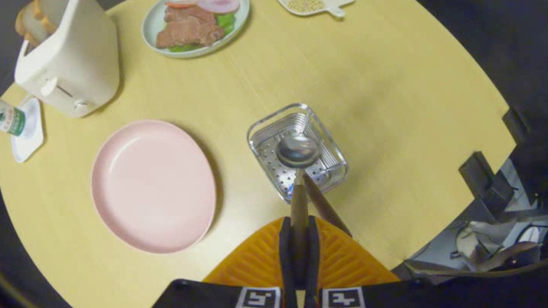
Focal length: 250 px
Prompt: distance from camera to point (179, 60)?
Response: Somewhere near 37.8 cm.

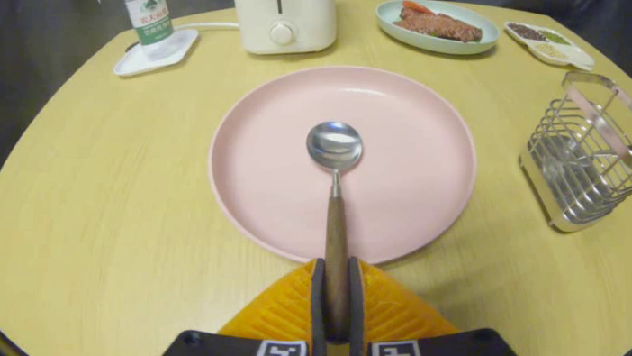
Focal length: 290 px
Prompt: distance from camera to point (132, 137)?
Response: Somewhere near 28.2 cm.

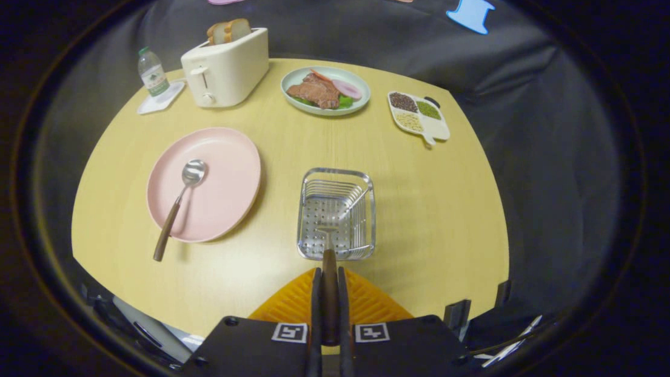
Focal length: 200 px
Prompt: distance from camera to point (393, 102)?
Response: Somewhere near 42.3 cm.

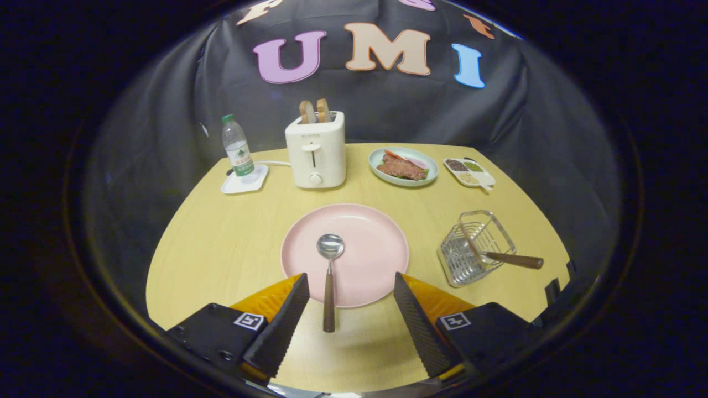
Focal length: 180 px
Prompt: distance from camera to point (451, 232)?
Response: Somewhere near 25.7 cm.

